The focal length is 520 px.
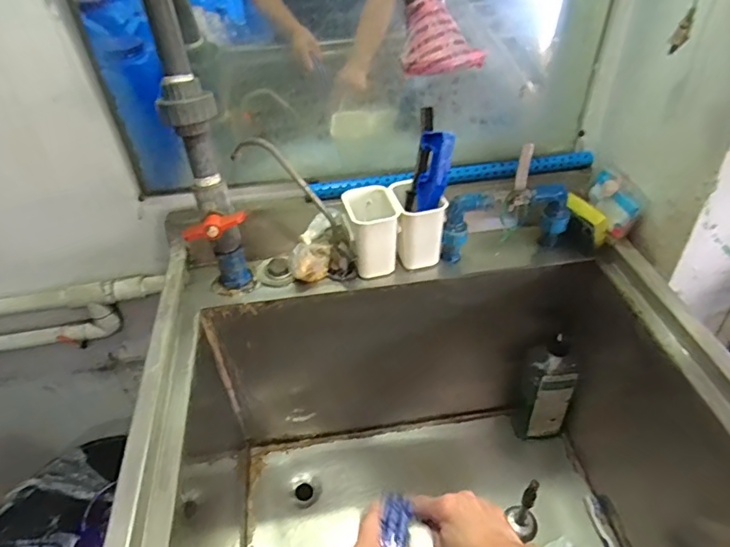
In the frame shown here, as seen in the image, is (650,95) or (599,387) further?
(599,387)

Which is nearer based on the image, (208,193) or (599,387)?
(208,193)

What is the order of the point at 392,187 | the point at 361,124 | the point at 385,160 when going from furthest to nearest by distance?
the point at 361,124, the point at 385,160, the point at 392,187

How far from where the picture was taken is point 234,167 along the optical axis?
2.822ft

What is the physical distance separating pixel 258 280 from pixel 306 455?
1.305 ft

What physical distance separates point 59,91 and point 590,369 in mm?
955

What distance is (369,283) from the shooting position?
31.72 inches

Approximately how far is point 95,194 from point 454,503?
2.406ft

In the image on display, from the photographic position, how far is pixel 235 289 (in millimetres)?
805

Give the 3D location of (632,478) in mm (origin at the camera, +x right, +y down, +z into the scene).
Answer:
(483, 370, 940)

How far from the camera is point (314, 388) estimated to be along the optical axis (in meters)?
1.138

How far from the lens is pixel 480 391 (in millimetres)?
1038

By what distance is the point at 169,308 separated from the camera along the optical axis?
74.1cm

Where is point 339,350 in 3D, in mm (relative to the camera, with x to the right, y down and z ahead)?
(-54, 165, 1123)

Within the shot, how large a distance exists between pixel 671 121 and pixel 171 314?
0.745 m

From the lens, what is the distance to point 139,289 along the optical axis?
3.120 ft

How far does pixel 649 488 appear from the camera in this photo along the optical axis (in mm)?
922

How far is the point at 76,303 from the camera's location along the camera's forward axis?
92.3 cm

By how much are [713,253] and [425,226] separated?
1.364 ft

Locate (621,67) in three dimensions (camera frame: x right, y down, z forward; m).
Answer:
(0.387, -0.311, 0.787)

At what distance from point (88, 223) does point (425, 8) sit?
73.2 cm

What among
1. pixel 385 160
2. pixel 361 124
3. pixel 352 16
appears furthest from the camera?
pixel 361 124

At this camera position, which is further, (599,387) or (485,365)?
(485,365)
